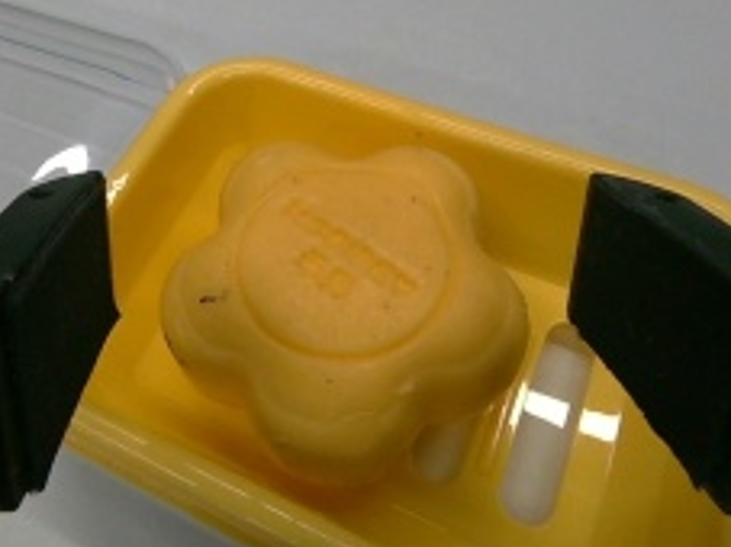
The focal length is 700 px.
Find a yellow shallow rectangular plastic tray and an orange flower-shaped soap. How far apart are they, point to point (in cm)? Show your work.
Yellow shallow rectangular plastic tray: pixel (632, 526), depth ≈ 12.8 cm
Orange flower-shaped soap: pixel (346, 310), depth ≈ 11.6 cm
Offset across the image ≈ 6.8 cm
Depth offset = 12.8 − 11.6 = 1.2 cm
Total distance = √(offset across the image² + depth offset²) = √(6.8² + 1.2²) = 6.9 cm
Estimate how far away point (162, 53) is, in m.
0.218
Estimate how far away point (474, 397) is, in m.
0.116
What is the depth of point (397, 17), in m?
0.219
